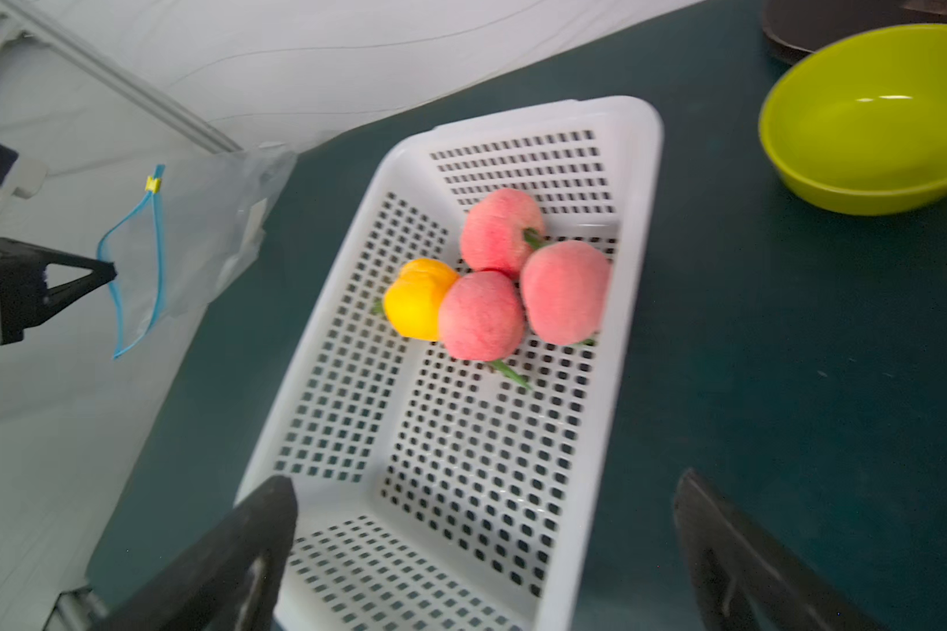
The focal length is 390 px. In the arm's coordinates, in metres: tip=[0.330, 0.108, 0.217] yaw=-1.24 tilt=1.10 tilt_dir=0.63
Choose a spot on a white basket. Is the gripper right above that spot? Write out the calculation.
White basket: at (444, 468)
Going straight down, the gripper lands at: (643, 526)
Gap right in the picture ~ -0.152 m
Gap up in the picture ~ 0.041 m
Picture right, in the arm's axes = (cos(yaw), sin(yaw)) = (cos(-1.24), sin(-1.24)) = (0.325, -0.946)
Picture up, in the arm's axes = (-sin(yaw), cos(yaw)) = (0.946, 0.325)
Move = gap right * picture right + gap up * picture up = -0.152 * (0.325, -0.946) + 0.041 * (0.946, 0.325) = (-0.011, 0.157) m
New position = tip + move = (0.330, 0.108) + (-0.011, 0.157) = (0.319, 0.265) m
Length of the move = sqrt((-0.011)**2 + 0.157**2) = 0.157 m
Lined up (within 0.02 m)? 0.157 >= 0.02, so no
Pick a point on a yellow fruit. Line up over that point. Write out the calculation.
Yellow fruit: at (413, 296)
Going straight down, the gripper lands at: (643, 526)
Gap right in the picture ~ -0.141 m
Gap up in the picture ~ 0.159 m
Picture right, in the arm's axes = (cos(yaw), sin(yaw)) = (cos(-1.24), sin(-1.24)) = (0.325, -0.946)
Picture up, in the arm's axes = (-sin(yaw), cos(yaw)) = (0.946, 0.325)
Move = gap right * picture right + gap up * picture up = -0.141 * (0.325, -0.946) + 0.159 * (0.946, 0.325) = (0.105, 0.185) m
New position = tip + move = (0.330, 0.108) + (0.105, 0.185) = (0.435, 0.293) m
Length of the move = sqrt(0.105**2 + 0.185**2) = 0.213 m
Lined up to begin with (within 0.02 m)? 0.213 >= 0.02, so no
